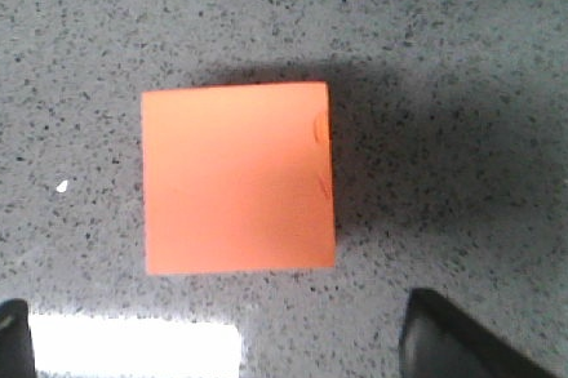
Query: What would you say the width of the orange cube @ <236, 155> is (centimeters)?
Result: roughly 6.0 cm
